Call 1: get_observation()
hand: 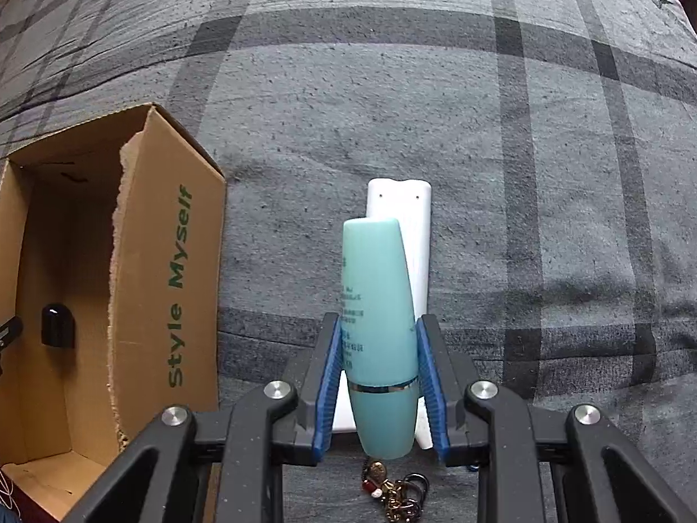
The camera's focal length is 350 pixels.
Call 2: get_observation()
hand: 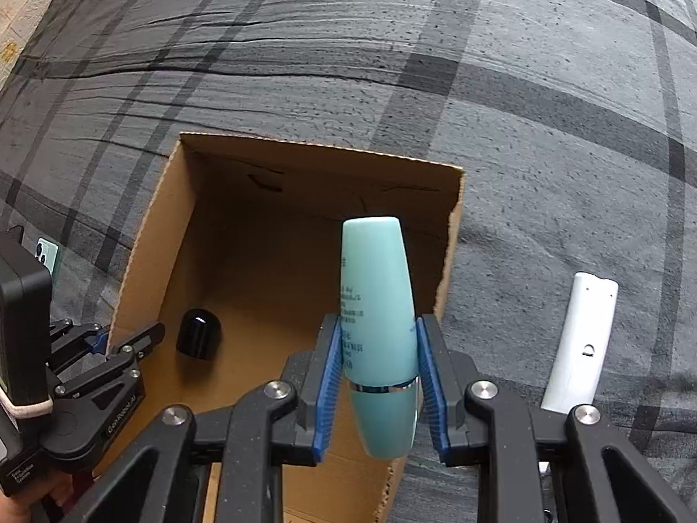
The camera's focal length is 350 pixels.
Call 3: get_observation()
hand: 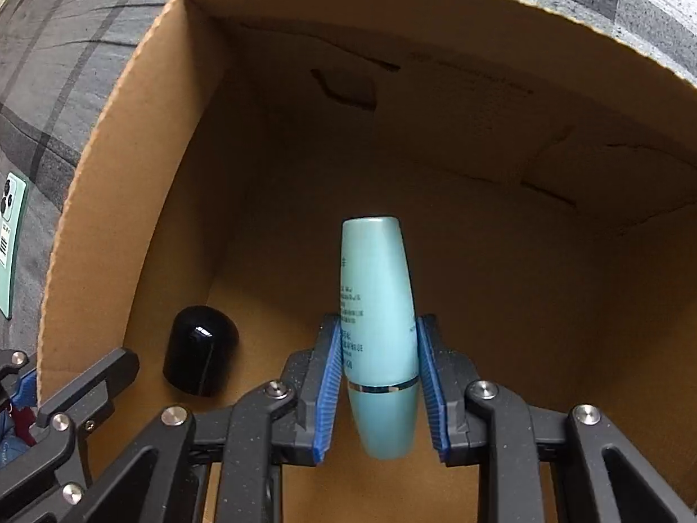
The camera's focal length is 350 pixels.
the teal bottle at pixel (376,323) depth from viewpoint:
10 cm
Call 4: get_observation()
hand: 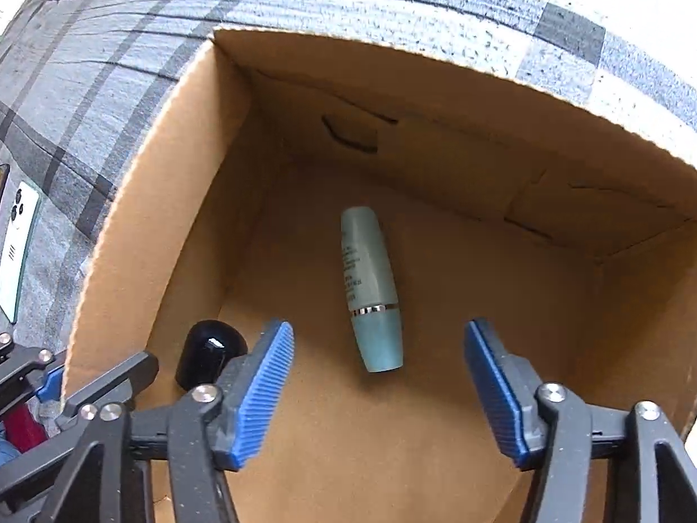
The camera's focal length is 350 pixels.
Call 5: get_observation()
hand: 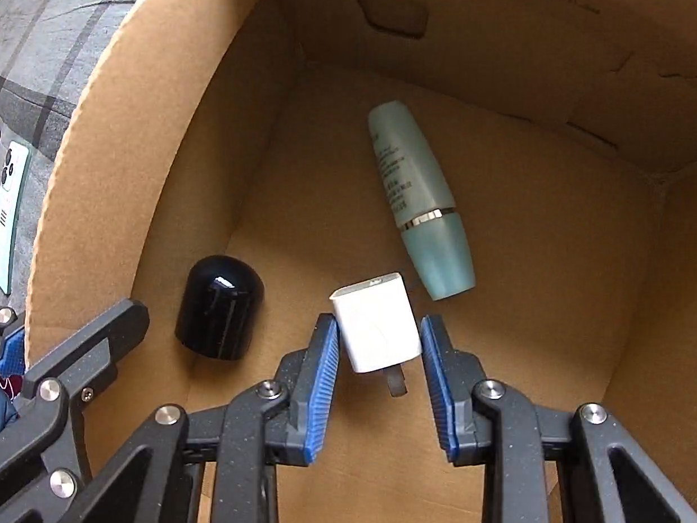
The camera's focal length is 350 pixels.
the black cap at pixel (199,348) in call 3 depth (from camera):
14 cm
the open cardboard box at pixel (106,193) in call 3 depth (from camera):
9 cm
